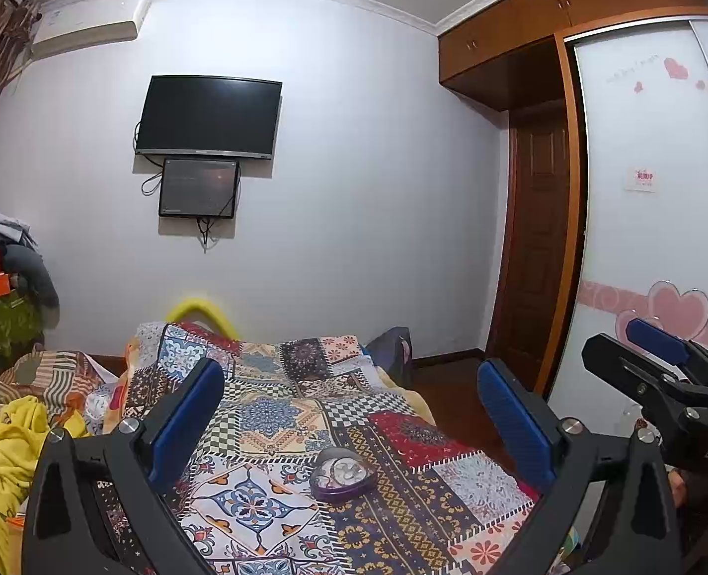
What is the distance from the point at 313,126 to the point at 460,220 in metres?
1.20

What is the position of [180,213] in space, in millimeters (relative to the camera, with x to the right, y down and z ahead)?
(-853, -356, 1296)

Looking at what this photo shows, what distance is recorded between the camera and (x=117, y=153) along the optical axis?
1.13 meters

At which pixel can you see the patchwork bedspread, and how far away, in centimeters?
[271, 411], 56.9 centimeters

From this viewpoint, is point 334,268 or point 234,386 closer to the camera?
point 234,386

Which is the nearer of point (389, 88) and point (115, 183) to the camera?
point (115, 183)

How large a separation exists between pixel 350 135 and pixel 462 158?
878 mm

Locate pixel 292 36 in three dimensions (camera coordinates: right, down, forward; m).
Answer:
(-0.364, -1.489, 1.336)

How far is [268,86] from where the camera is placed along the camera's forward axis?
1.31m

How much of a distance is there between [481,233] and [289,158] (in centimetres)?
149.9

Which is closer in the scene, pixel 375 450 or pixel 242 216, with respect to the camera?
pixel 375 450

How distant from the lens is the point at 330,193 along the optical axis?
165.6 centimetres

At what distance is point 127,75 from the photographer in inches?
40.21

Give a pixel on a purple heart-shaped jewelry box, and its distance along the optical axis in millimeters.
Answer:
[343, 476], 408 millimeters

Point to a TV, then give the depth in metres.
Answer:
(209, 118), 1.243 metres

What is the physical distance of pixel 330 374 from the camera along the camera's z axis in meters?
0.94

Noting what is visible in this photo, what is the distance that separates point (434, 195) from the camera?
1.93 m

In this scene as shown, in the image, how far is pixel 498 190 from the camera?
2.16m

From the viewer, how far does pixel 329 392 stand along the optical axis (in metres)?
0.85

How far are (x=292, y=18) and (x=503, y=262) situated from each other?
2.29m
